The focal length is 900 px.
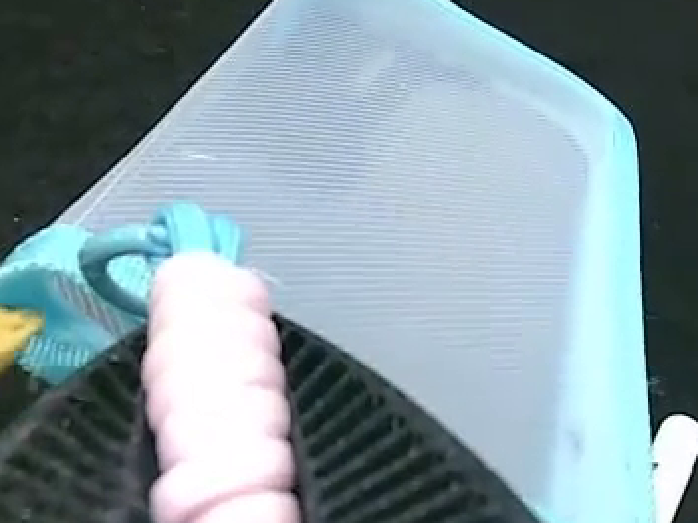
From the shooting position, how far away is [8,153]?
0.264 m

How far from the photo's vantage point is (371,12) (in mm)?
345

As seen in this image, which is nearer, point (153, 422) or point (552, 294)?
point (153, 422)

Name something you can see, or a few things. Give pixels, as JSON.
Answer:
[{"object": "light blue mesh pouch", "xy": [417, 203]}]

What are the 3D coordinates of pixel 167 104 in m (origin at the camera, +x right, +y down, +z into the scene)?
(-0.060, -0.052, 0.291)

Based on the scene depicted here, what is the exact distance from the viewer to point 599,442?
0.271 m

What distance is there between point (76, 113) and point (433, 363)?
135mm

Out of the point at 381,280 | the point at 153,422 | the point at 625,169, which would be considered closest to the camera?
the point at 153,422

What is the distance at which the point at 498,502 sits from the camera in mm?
93

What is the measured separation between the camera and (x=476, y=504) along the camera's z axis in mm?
93

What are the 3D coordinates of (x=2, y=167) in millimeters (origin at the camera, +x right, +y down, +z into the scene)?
(-103, -28, 261)

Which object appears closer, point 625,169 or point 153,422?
point 153,422

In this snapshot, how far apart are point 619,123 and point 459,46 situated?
0.068 m

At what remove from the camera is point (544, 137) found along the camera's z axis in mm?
341

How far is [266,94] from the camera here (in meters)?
0.304

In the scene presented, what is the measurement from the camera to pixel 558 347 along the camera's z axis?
0.946ft

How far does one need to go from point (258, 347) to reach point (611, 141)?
26.0cm

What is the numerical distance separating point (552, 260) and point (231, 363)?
21.3cm
